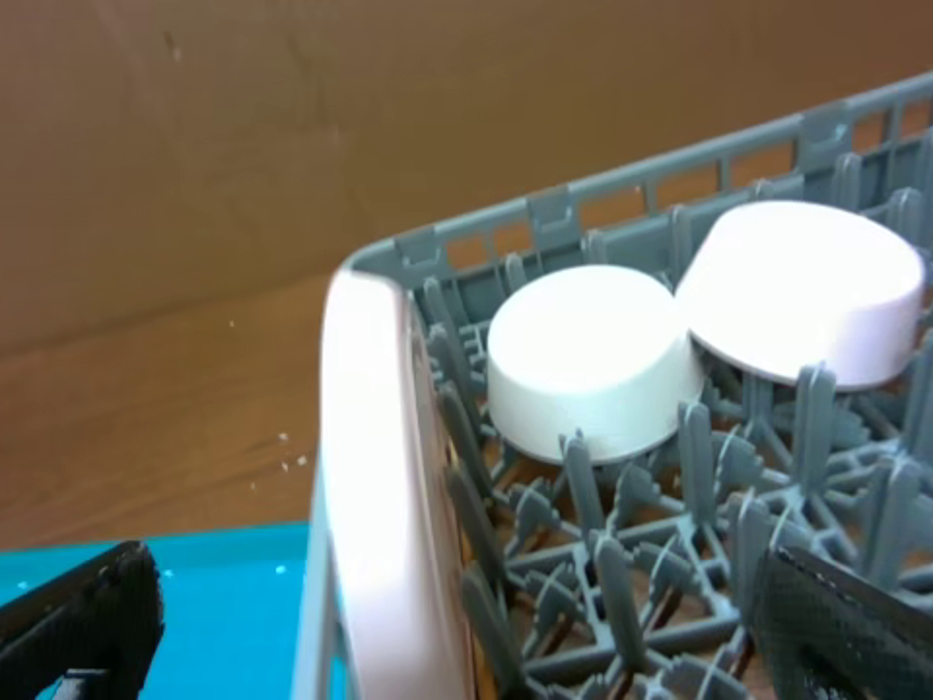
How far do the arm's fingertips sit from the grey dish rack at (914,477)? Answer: 19.8 cm
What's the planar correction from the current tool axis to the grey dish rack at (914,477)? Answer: right by 15.6 cm / down by 5.8 cm
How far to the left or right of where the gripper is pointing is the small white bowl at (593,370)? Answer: right by 6.3 cm
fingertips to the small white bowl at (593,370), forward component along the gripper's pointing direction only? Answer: 19.3 cm
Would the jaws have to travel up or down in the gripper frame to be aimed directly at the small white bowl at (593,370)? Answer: down
